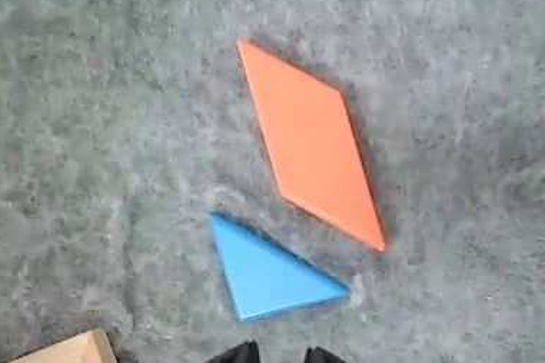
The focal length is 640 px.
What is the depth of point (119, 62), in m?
0.204
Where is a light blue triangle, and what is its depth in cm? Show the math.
Pixel: (266, 270)
Edge pixels: (241, 319), (282, 248)
Size in pixels = √((282 - 241)² + (319 - 248)²) = 82 px
Actual size ≈ 2.4 cm
Distance = focal length · actual size / size in pixels = 640 · 2.4 / 82 = 18.7 cm
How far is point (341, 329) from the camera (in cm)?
19.6
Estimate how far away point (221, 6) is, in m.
0.199
